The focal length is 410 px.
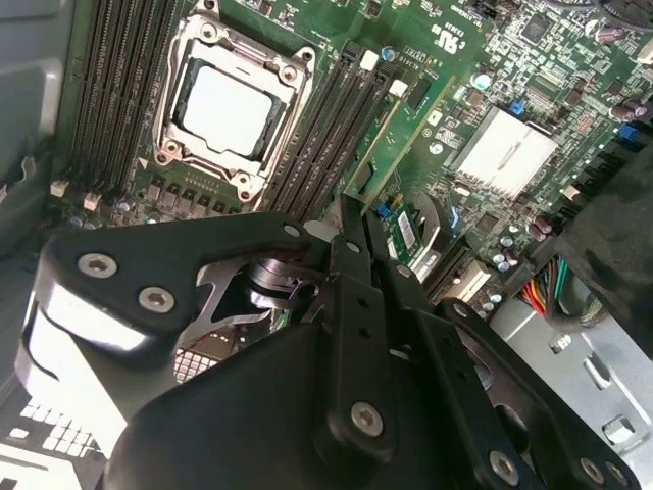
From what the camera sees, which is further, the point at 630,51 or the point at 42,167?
the point at 42,167

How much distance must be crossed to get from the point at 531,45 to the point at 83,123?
0.849 ft

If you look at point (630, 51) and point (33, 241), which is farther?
point (33, 241)

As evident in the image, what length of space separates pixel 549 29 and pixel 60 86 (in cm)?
27.3

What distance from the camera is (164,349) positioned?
0.234ft

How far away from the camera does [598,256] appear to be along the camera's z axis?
0.720 feet

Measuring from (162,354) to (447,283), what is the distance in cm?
25.5

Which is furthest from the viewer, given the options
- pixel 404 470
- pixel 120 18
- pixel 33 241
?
pixel 33 241

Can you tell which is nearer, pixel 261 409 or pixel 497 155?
pixel 261 409

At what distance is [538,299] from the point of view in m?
0.26

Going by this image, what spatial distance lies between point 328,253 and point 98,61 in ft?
0.62

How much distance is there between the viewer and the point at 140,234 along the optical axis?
86 millimetres

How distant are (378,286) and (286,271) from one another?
0.03 meters

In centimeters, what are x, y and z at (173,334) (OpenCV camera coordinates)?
(-2.6, 1.6, 7.0)

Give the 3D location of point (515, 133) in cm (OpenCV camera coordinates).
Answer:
(11.0, -6.3, 23.2)

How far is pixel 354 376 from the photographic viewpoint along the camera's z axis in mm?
72

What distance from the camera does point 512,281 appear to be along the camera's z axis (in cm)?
28.2

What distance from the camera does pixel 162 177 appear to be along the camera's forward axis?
0.26 metres

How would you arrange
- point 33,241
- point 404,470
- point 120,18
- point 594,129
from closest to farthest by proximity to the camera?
point 404,470
point 120,18
point 594,129
point 33,241

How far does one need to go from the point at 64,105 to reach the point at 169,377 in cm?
23.0

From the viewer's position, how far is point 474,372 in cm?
8.9

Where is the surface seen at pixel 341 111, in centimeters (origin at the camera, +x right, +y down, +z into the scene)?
(0.9, -7.5, 23.5)

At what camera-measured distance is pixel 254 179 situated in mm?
257
